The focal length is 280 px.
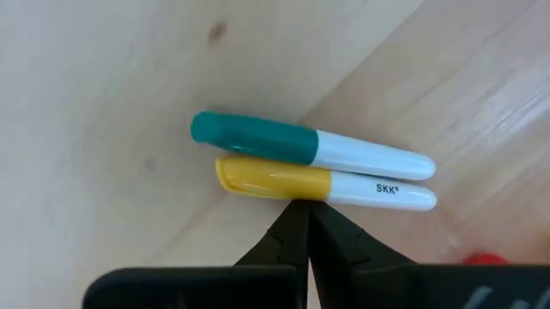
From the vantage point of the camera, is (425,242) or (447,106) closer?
(447,106)

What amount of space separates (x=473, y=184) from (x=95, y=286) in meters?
0.137

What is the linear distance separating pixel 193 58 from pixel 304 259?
6.2cm

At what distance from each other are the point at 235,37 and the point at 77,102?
0.050 meters

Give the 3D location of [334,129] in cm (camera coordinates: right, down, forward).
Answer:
(2.0, -1.0, 9.7)

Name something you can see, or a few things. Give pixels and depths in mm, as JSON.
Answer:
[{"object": "green cap", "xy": [257, 136], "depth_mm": 84}, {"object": "yellow cap", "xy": [275, 178], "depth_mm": 91}, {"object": "wooden table", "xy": [102, 102], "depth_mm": 80}]

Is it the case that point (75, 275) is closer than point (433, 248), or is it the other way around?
point (75, 275)

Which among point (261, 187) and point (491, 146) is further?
point (491, 146)

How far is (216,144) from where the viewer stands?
0.275 feet

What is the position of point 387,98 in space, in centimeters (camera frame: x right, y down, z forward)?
(3.8, -2.0, 9.6)

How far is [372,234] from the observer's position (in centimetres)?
11.9

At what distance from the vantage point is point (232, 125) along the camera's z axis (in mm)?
82

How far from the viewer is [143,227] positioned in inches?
3.90

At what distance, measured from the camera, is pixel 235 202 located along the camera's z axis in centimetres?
10.2

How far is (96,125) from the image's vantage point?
0.083 meters

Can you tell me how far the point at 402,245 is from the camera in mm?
125

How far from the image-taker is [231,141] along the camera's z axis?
0.083m
